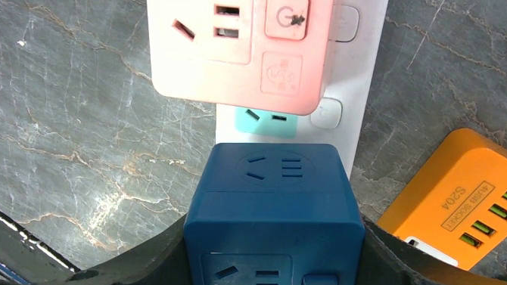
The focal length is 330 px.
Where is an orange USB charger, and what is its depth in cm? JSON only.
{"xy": [475, 192], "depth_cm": 16.7}
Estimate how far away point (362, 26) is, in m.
0.146
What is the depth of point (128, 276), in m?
0.074
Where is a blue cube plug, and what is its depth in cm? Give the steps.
Position in the image: (275, 231)
Endpoints: (185, 238), (362, 238)
Span in pixels = 362 - 185 = 177 px
Actual span ≈ 5.8 cm
Depth = focal length * actual span / span in pixels = 330 * 5.8 / 177 = 10.8 cm
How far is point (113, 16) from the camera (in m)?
0.197
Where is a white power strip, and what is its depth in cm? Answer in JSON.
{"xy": [331, 126], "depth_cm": 16.7}
